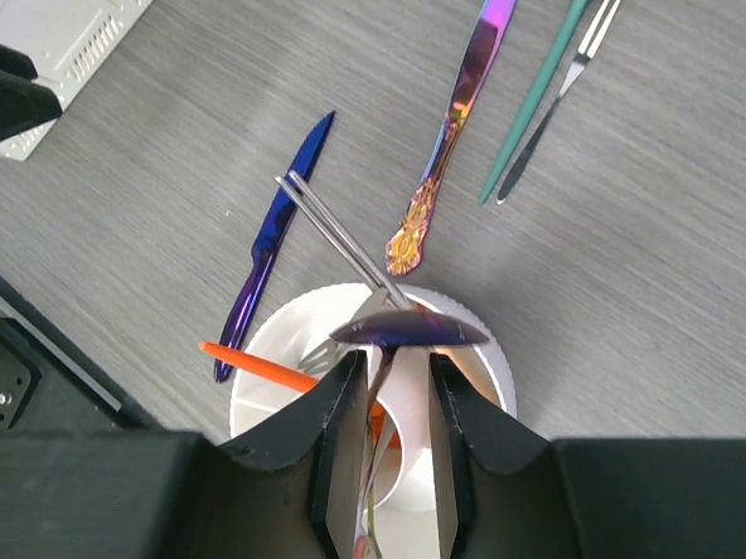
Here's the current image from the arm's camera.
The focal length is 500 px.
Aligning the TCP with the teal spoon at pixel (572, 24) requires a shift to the right.
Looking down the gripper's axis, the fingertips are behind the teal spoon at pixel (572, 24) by 23.2 centimeters.
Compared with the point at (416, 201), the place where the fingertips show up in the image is lower.
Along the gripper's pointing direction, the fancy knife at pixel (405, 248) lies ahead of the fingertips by 15.5 centimeters.
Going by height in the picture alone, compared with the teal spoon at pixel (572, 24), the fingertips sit lower.
